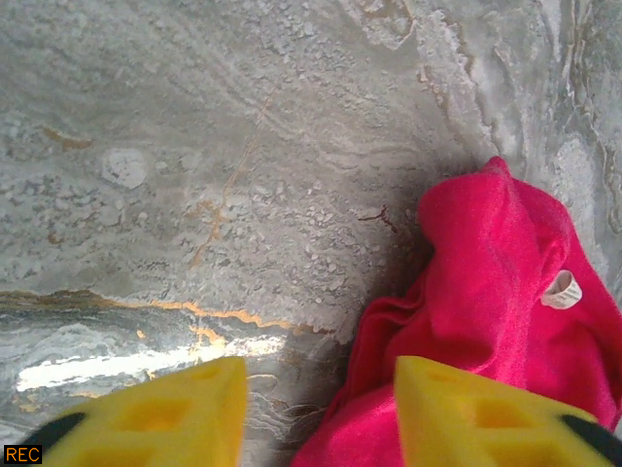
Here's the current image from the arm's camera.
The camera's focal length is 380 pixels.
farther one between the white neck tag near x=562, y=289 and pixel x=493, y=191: white neck tag near x=562, y=289
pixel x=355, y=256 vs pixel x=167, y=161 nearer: pixel x=167, y=161
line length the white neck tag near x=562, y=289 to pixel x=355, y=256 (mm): 121
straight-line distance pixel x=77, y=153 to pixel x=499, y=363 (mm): 139
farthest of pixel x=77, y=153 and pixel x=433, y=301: pixel x=433, y=301
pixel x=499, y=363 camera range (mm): 127
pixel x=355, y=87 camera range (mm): 125
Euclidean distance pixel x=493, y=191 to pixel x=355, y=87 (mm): 58
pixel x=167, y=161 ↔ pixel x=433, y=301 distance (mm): 95
